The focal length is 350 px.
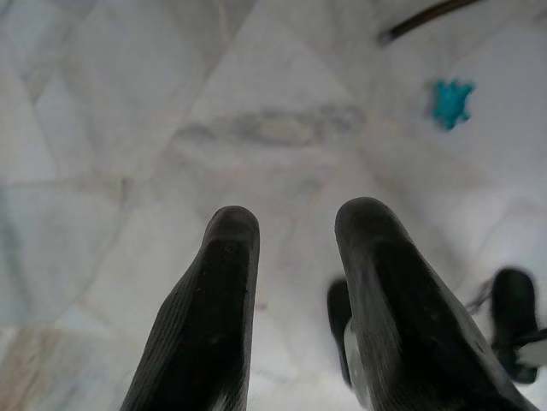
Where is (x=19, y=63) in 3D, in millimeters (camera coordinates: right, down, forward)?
(-644, -358, 855)

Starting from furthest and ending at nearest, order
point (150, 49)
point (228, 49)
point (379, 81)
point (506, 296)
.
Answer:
1. point (150, 49)
2. point (228, 49)
3. point (379, 81)
4. point (506, 296)

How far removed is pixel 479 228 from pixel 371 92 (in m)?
0.318

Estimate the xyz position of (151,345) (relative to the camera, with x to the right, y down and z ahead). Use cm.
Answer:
(-2.7, 3.0, 7.4)

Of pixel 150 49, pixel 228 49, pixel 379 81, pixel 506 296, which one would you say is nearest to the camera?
pixel 506 296

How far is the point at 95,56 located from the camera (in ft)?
2.738

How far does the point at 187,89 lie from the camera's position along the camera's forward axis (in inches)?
28.98

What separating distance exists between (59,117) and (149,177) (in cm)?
31.6

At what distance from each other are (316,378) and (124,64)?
0.803 meters

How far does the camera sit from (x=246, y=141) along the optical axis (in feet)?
2.241

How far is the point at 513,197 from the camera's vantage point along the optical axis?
622 mm

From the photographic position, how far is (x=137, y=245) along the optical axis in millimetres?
703

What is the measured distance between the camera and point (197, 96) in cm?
72.3

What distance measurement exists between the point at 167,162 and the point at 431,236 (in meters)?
0.533

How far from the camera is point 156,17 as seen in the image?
0.816m

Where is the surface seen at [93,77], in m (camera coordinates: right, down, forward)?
(-0.443, -0.312, 0.825)

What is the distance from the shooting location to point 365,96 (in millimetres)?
657

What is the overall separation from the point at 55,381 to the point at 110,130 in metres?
0.539

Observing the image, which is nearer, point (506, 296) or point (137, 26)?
point (506, 296)

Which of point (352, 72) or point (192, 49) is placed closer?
point (352, 72)

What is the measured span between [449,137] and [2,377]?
1.018 m

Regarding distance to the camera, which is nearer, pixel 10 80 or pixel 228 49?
pixel 228 49

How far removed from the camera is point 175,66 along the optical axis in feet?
2.510
